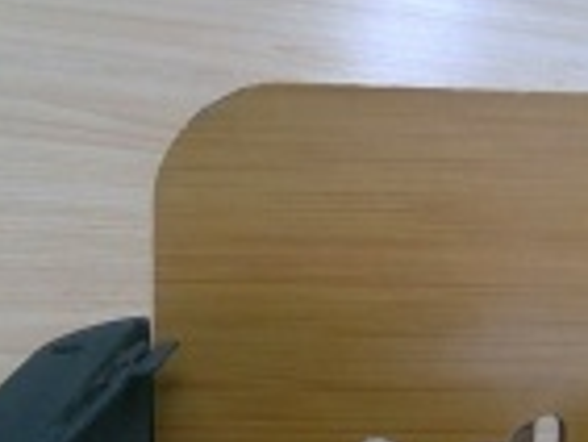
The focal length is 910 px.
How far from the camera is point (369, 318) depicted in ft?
0.293

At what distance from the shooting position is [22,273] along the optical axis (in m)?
0.240

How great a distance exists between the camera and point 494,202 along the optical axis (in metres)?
0.091

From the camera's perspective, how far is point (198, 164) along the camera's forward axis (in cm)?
9.4

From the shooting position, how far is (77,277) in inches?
9.55

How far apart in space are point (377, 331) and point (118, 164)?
208 millimetres

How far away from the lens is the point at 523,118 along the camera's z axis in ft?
0.305

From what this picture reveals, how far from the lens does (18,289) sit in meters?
0.235

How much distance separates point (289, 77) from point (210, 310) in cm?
26.8

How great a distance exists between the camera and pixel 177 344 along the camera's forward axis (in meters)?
0.090

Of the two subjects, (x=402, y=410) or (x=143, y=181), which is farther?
(x=143, y=181)

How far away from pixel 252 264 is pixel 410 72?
296 mm

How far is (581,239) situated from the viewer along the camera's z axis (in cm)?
9.0

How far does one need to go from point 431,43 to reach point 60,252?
0.707 feet

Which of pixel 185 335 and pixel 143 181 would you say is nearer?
pixel 185 335

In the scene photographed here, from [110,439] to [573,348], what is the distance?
0.150ft

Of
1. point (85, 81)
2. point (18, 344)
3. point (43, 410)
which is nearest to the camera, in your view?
point (43, 410)

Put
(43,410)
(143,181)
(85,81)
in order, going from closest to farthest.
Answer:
(43,410)
(143,181)
(85,81)

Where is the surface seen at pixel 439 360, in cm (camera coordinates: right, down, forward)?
(1.5, 1.4, 8.9)

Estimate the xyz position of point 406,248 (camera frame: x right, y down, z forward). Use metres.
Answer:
(0.011, 0.003, 0.091)

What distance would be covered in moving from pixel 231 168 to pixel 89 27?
0.894ft

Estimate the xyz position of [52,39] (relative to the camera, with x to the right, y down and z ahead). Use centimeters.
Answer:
(-8.4, -6.3, 33.6)

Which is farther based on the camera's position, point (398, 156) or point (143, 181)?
point (143, 181)
